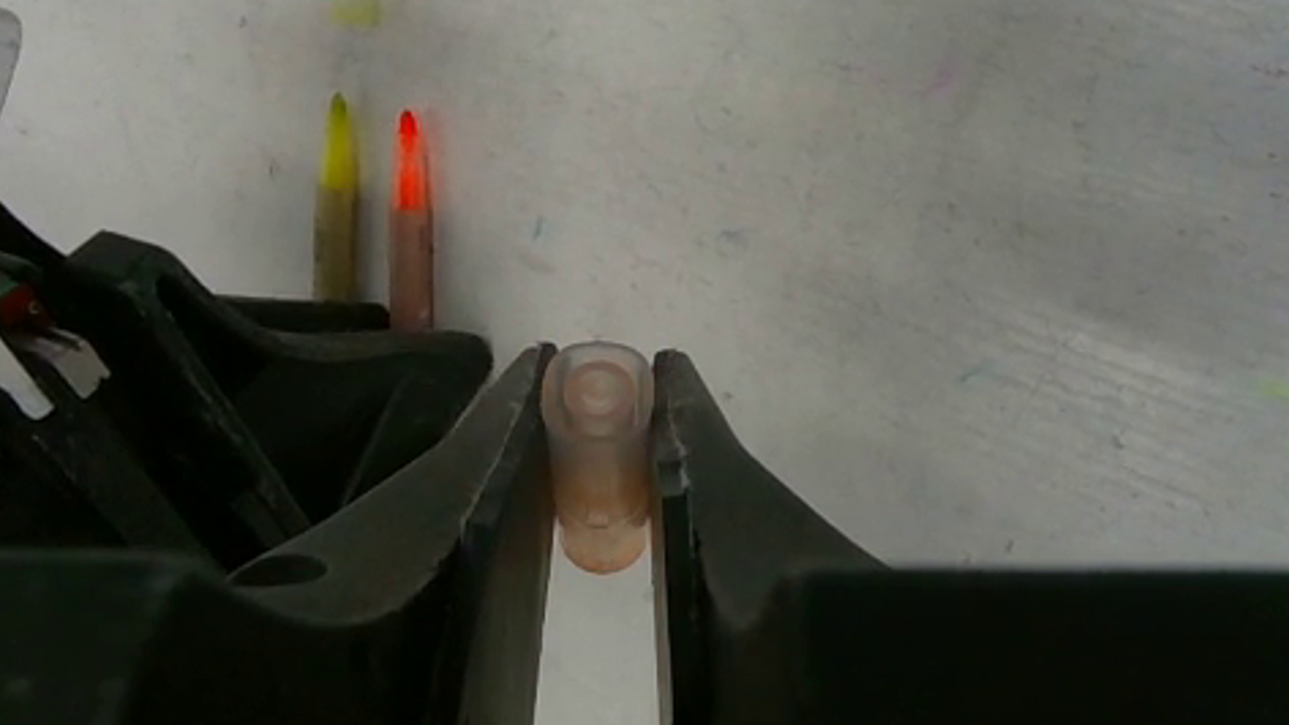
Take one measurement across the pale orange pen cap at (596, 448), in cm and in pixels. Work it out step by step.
Physical size: about 2.9 cm
Opposite edges: (596, 342), (596, 573)
Size in the image = 573 - 342 = 231 px
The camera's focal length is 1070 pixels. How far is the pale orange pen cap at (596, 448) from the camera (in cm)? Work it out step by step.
Distance from the camera = focal length * physical size / size in the image = 1070 * 2.9 / 231 = 13.4 cm
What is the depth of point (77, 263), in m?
0.190
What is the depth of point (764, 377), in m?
0.249
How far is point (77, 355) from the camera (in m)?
0.183
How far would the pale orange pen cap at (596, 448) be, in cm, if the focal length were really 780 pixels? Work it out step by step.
Distance from the camera = focal length * physical size / size in the image = 780 * 2.9 / 231 = 9.8 cm
